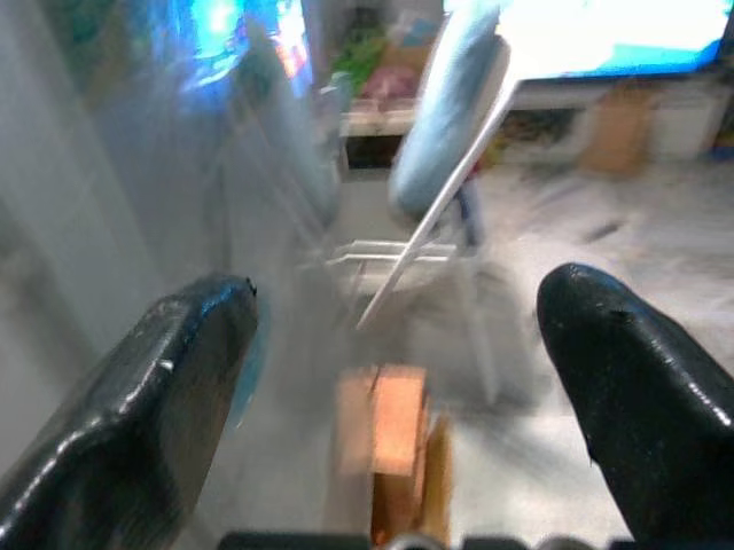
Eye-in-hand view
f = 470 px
Query: How far does the point at <391, 288> sit from the point at <367, 249>? Give it in m. Round it.
Result: 0.09 metres
Query: Looking at this photo, what's the depth of the point at <252, 321>? Give it in m. Round it.
Result: 0.10 metres
Query: Work out how far the point at <252, 321> is from the point at <484, 502>. Give it in m. Round it.
Result: 0.96 metres
Query: depth of the point at <436, 224>
Give it in m. Round it.
Result: 0.86 metres
